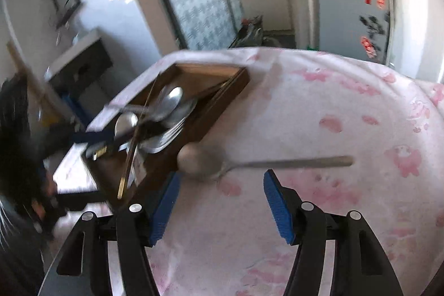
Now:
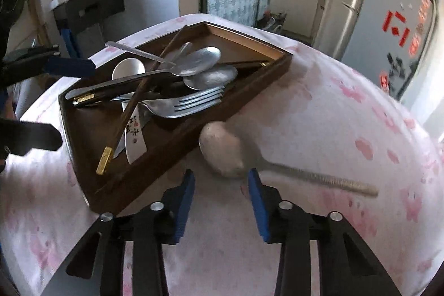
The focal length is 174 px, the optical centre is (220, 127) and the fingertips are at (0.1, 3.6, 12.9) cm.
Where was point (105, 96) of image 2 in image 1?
[114, 147]
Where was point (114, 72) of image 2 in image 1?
[116, 127]
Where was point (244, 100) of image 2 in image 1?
[211, 120]
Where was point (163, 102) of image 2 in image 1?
[152, 142]
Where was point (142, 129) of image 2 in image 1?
[144, 162]
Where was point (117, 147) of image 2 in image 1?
[129, 179]
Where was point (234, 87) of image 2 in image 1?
[197, 114]
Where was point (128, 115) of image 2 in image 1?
[131, 156]
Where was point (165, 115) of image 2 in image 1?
[153, 151]
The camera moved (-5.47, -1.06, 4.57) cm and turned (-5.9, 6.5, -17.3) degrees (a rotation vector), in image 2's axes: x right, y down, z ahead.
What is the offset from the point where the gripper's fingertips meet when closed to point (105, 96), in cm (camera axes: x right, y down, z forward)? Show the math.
Match in image 1: (114, 147)
Lens distortion: too large to triangulate
Depth by eye ≈ 14.8 cm
Right of the camera ≈ -11.9 cm
Down from the camera ≈ -3.2 cm
From the fingertips = (right, down, depth) - fingertips = (-11.9, -3.2, 14.8) - (0.1, 3.6, 12.9) = (-12.0, -6.8, 1.9) cm
Would the fingertips close on that exact spot? no
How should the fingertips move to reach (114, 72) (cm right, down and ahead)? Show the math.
Match in image 1: (116, 127)
Lens distortion: too large to triangulate
Depth by eye ≈ 16.8 cm
Right of the camera ≈ -12.4 cm
Down from the camera ≈ -6.4 cm
From the fingertips = (right, down, depth) - fingertips = (-12.4, -6.4, 16.8) - (0.1, 3.6, 12.9) = (-12.5, -10.0, 3.9) cm
Would the fingertips close on that exact spot? no
